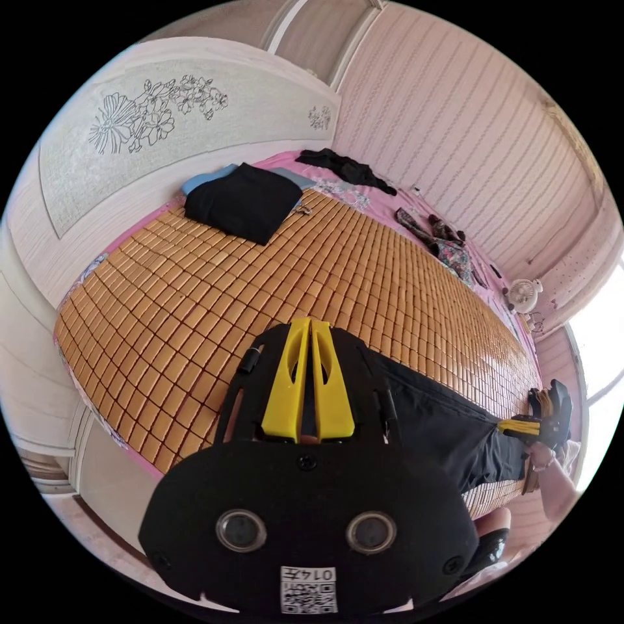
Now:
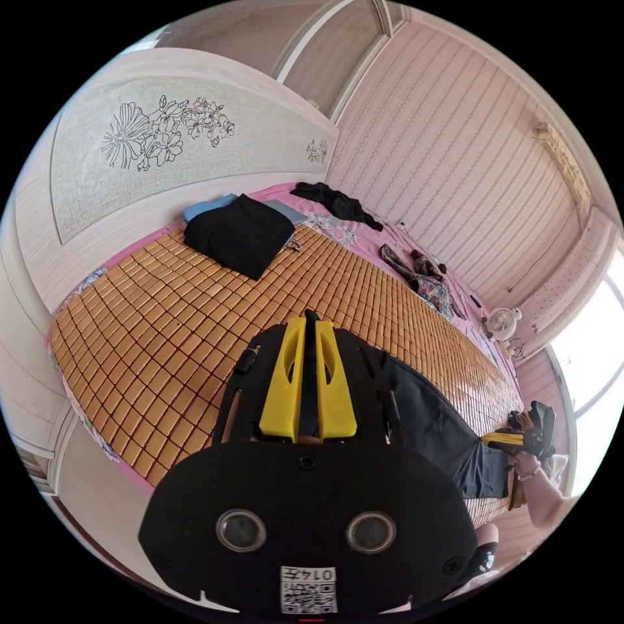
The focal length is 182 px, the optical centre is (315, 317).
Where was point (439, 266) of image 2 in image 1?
[457, 233]
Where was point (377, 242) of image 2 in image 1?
[392, 205]
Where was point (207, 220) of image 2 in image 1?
[207, 191]
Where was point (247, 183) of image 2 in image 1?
[248, 153]
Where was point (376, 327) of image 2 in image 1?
[397, 291]
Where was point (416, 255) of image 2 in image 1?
[434, 220]
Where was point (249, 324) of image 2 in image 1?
[258, 290]
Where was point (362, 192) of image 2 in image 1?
[372, 157]
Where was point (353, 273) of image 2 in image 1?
[369, 236]
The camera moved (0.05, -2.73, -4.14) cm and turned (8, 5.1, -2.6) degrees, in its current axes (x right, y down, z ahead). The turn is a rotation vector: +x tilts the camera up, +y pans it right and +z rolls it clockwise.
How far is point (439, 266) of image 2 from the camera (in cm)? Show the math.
Same point in image 1: (457, 233)
Lens distortion: too large to triangulate
Estimated depth ≈ 160.8 cm
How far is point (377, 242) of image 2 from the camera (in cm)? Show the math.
Same point in image 1: (392, 205)
Lens distortion: too large to triangulate
Estimated depth ≈ 116.5 cm
